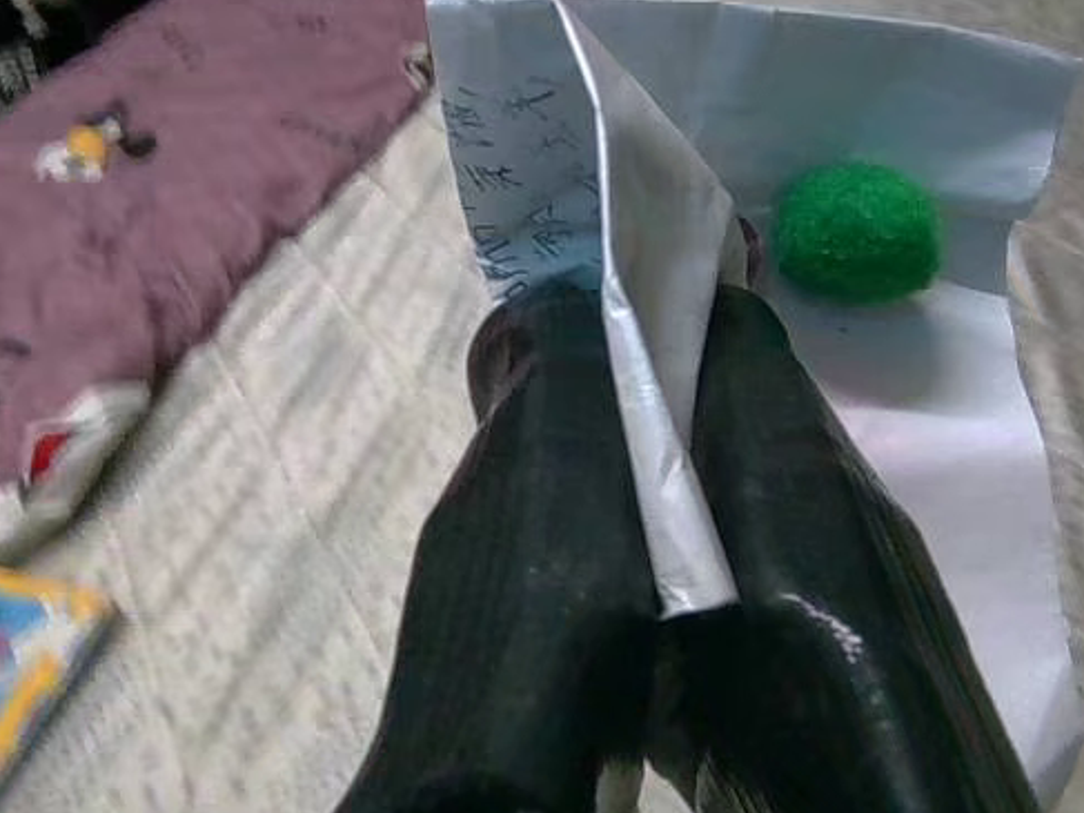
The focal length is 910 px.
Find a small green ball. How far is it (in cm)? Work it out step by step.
Position in the image: (860, 232)
Opposite edges: (769, 232), (940, 232)
Size in pixels = 940 - 769 = 171 px
True size: about 2.1 cm
Depth = focal length * true size / size in pixels = 910 * 2.1 / 171 = 11.2 cm
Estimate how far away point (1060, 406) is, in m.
0.567
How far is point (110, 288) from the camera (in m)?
0.678
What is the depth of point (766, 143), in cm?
11.1
